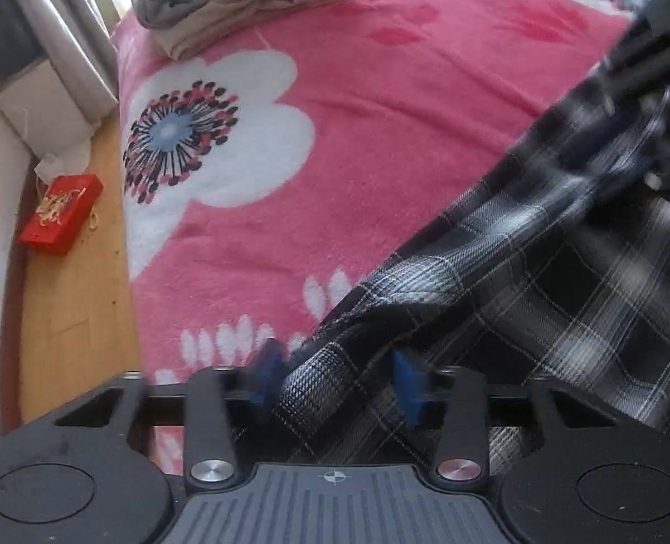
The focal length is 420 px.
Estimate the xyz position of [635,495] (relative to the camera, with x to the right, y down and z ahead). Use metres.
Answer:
(0.048, 0.037, 0.046)

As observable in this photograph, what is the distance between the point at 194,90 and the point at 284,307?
245mm

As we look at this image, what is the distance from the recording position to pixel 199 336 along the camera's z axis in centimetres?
21.6

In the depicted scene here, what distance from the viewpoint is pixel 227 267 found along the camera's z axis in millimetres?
233

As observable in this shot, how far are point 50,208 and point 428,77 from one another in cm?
114.4

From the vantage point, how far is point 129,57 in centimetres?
45.0

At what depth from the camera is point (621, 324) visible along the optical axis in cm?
16.0

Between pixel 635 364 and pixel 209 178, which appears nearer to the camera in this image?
pixel 635 364

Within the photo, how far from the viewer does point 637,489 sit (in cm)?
4.8

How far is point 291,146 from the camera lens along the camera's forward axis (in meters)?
0.271

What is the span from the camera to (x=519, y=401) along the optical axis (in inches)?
3.43

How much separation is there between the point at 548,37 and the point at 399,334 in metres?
0.345

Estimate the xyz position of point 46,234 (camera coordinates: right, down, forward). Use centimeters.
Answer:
(-78.8, -9.0, 93.6)

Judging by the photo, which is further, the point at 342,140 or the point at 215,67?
the point at 215,67

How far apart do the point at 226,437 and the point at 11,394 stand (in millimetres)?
1017

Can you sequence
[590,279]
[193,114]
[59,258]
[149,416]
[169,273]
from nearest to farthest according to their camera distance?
[149,416] → [590,279] → [169,273] → [193,114] → [59,258]

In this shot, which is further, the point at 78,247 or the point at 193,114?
the point at 78,247

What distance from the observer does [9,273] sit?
2.877ft

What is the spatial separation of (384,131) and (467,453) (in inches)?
9.17

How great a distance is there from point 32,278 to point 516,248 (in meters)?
1.195

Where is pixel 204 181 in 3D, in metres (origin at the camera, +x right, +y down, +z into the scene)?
(-0.090, -0.062, 0.274)

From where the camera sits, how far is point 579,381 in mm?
150

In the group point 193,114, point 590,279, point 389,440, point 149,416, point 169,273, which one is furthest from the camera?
point 193,114
